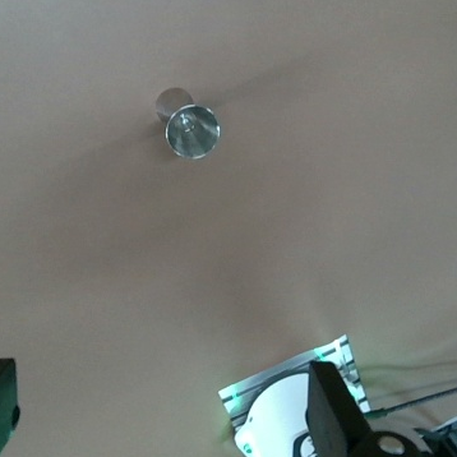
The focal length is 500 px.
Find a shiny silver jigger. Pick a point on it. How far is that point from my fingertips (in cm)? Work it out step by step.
Where the fingertips would meet: at (165, 368), depth ~ 16.4 cm
Shiny silver jigger: at (193, 128), depth ~ 43.6 cm
Forward = object depth - fingertip depth = 43.6 - 16.4 = 27.2 cm
Right of the fingertips ~ 0.8 cm
Down from the fingertips ~ -10.9 cm
Straight-line distance = sqrt(forward**2 + right**2 + down**2) = sqrt(27.2**2 + 0.8**2 + (-10.9)**2) = 29.3 cm
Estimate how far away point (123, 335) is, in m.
0.62
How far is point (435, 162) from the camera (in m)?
0.63
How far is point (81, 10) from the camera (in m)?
0.48
